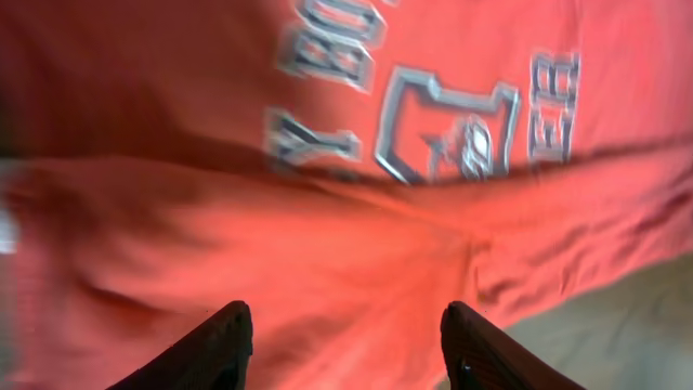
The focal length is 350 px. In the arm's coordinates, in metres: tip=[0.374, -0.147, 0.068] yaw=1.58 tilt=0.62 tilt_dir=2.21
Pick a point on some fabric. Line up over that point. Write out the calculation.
Fabric: at (344, 163)
Where the gripper would land: (263, 253)
Offset right in the picture ≈ 0.042 m
Offset up in the picture ≈ 0.042 m
Picture right, in the arm's axes = (cos(yaw), sin(yaw)) = (cos(1.58), sin(1.58)) = (-0.009, 1.000)
Picture up, in the arm's axes = (-sin(yaw), cos(yaw)) = (-1.000, -0.009)
Move = offset right × picture right + offset up × picture up = 0.042 × (-0.009, 1.000) + 0.042 × (-1.000, -0.009) = (-0.042, 0.042) m
Goal = tip + move = (0.374, -0.147) + (-0.042, 0.042) = (0.332, -0.105) m
Length of the move = √((-0.042)² + 0.042²) = 0.059 m
Lined up before the move (within 0.02 m)? 0.059 ≥ 0.02, so no
